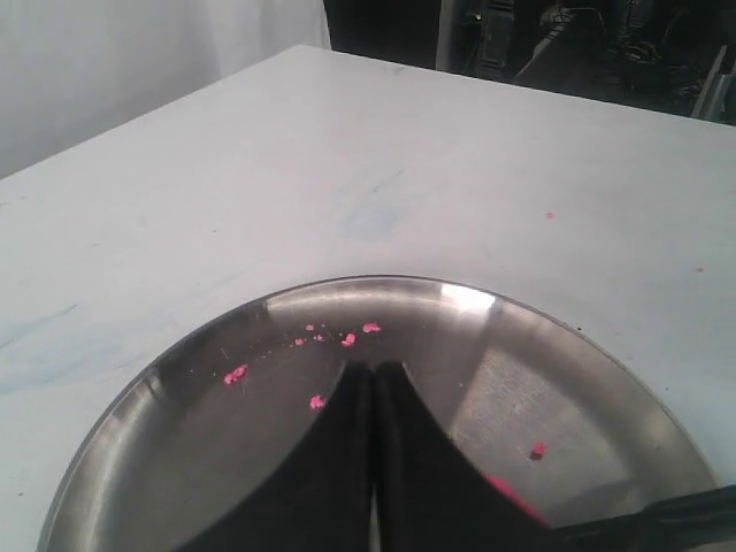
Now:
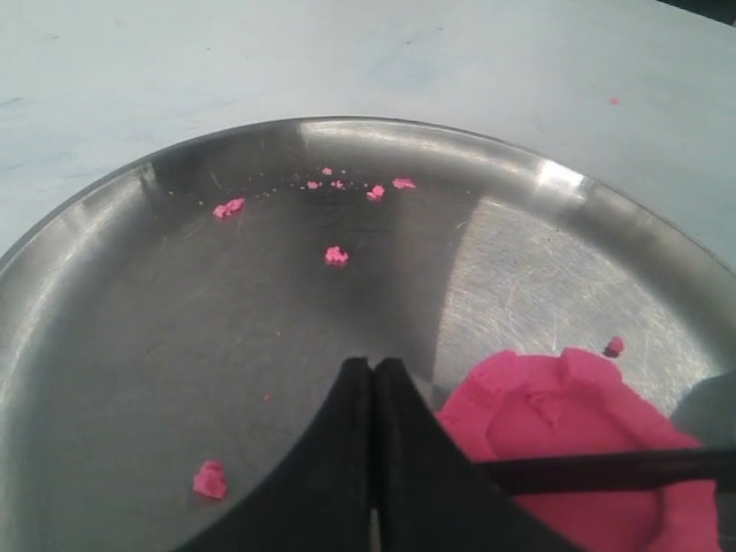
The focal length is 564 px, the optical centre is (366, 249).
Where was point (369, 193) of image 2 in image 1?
[343, 341]
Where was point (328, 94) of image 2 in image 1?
[310, 254]
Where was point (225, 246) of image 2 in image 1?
[235, 408]
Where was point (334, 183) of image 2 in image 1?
[315, 337]
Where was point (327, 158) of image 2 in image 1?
[307, 317]
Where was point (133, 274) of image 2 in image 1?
[169, 444]
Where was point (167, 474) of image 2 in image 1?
out of view
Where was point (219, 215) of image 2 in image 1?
[228, 382]
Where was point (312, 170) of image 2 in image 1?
[298, 329]
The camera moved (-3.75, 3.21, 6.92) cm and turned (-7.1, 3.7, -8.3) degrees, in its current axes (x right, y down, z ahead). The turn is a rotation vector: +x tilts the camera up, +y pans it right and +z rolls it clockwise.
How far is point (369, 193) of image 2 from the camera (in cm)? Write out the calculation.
Match in image 1: (343, 341)
Lens distortion: small
Corrected for the turn = (343, 341) rotated by (7.1, -3.7, 8.3) degrees = (299, 264)
Parallax in y = 264 - 193 = 71 px
Pixels from centre = 264 - 249 = 15 px
Depth = (focal length × move down - pixels from centre × move ahead) / parallax = (564 × 3.21 - 15 × 6.92) / 71 = (1810.44 - 103.8) / 71 = 1706.64 / 71 = 24.0 cm
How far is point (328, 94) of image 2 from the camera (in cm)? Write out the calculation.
Match in image 1: (310, 254)
Lens distortion: small
Corrected for the turn = (310, 254) rotated by (7.1, -3.7, 8.3) degrees = (277, 173)
Parallax in y = 173 - 94 = 79 px
Pixels from centre = 173 - 249 = -76 px
Depth = (focal length × move down - pixels from centre × move ahead) / parallax = (564 × 3.21 - (-76) × 6.92) / 79 = (1810.44 - (-525.92)) / 79 = 2336.36 / 79 = 29.6 cm
